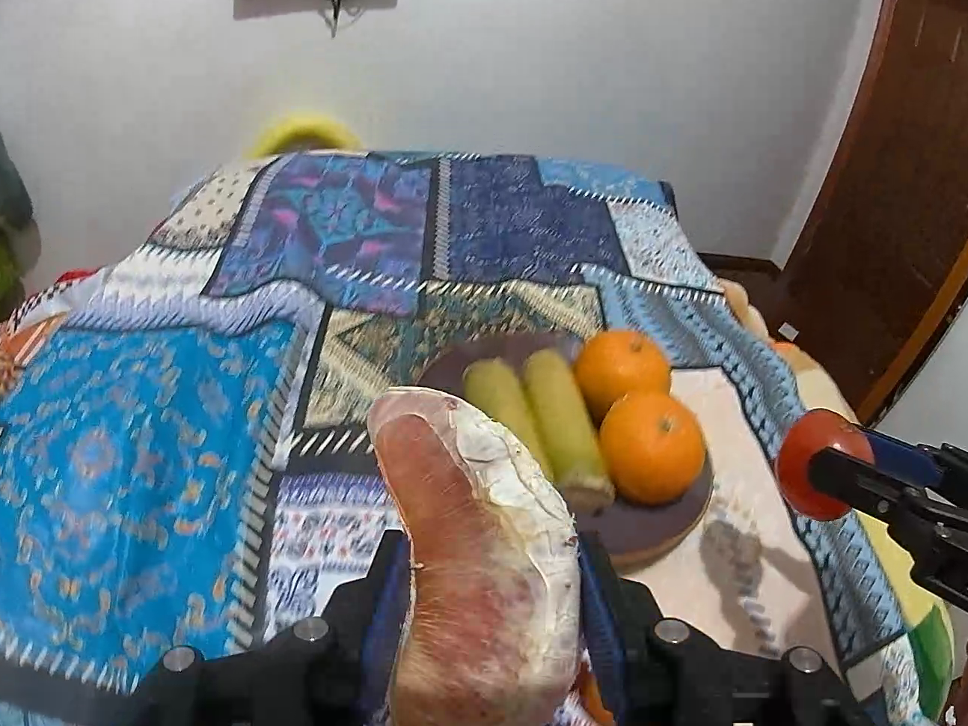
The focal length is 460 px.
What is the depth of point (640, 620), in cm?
7.9
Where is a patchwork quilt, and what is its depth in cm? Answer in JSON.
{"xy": [170, 478], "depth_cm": 20.7}
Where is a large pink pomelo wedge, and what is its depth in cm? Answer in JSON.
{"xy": [486, 657], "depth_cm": 9.0}
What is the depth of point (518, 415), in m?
0.245
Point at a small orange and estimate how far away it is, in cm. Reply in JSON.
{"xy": [652, 444], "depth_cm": 23.2}
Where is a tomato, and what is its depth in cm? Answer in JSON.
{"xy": [819, 431], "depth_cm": 15.0}
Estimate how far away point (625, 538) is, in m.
0.229
